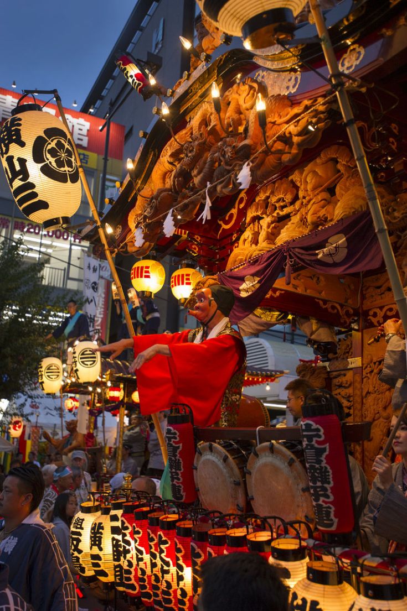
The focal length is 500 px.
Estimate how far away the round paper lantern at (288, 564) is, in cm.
231.8
